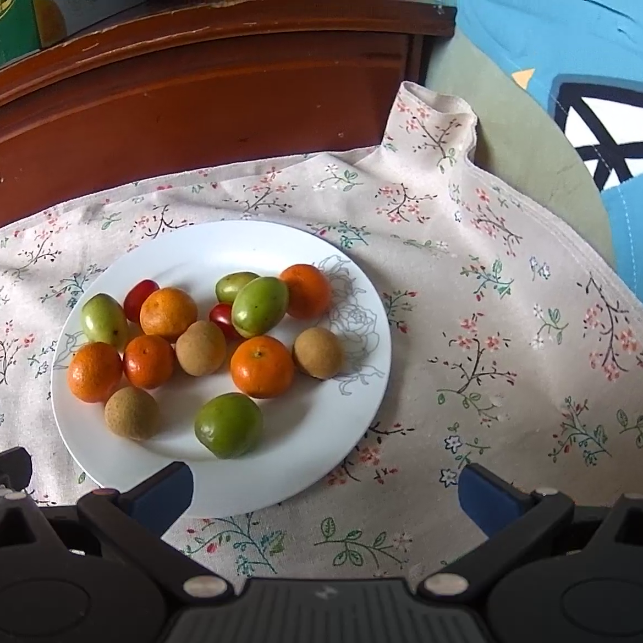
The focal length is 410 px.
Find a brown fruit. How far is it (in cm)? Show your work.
Pixel: (317, 346)
Edge pixels: (294, 341), (342, 364)
Size in pixels = sqrt((342 - 294)^2 + (364 - 341)^2) = 53 px
Physical size: about 2.8 cm
Distance = focal length * physical size / size in pixels = 410 * 2.8 / 53 = 21.7 cm
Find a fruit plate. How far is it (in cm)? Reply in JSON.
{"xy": [313, 426], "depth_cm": 20.5}
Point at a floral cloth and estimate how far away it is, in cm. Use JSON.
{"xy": [530, 366], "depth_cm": 23.8}
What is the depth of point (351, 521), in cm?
18.6
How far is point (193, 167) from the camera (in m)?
0.316
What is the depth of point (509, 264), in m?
0.258
